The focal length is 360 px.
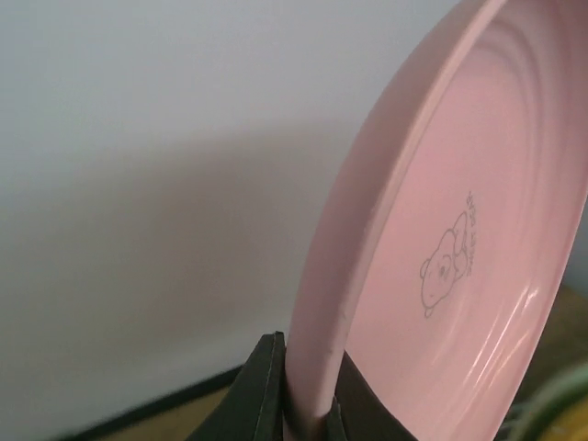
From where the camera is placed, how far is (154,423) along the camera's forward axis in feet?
1.541

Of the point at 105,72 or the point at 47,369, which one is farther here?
the point at 47,369

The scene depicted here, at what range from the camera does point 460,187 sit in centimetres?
12.9

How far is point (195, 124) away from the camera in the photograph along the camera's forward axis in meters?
0.326

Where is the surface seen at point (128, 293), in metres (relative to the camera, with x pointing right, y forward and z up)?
(-0.186, 0.392, -0.076)

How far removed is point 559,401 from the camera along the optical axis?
1.108 feet

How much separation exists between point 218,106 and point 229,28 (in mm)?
64

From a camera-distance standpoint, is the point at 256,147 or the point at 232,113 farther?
the point at 256,147

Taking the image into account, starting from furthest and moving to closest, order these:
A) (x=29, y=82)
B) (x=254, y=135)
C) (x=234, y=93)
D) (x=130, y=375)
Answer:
1. (x=130, y=375)
2. (x=254, y=135)
3. (x=234, y=93)
4. (x=29, y=82)

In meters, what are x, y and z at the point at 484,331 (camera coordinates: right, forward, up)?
(0.093, 0.178, -0.054)

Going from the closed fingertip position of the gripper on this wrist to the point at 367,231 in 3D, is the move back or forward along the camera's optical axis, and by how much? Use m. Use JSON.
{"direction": "back", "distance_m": 0.038}

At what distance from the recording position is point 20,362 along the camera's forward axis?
37.7 cm

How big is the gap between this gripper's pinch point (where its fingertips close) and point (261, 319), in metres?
0.440

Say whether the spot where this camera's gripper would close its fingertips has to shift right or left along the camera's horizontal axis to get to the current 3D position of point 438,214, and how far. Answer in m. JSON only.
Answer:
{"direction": "right", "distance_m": 0.048}

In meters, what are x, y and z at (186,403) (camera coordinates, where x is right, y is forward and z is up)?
(-0.154, 0.496, -0.250)

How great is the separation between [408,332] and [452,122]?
7.5 cm

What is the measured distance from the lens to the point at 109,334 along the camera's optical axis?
1.348 feet

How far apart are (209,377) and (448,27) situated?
1.857ft

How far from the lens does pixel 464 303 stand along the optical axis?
16.0 centimetres

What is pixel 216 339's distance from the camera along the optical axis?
499 mm

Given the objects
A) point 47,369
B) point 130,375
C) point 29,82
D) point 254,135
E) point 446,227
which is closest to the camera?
point 446,227

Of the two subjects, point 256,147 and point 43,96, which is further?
point 256,147

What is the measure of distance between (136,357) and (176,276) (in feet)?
0.437

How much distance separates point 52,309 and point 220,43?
306 mm

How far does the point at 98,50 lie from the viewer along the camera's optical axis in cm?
26.4

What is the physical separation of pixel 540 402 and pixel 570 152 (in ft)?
0.973

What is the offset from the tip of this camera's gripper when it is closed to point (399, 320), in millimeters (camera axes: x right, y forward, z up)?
(35, 29, 1)
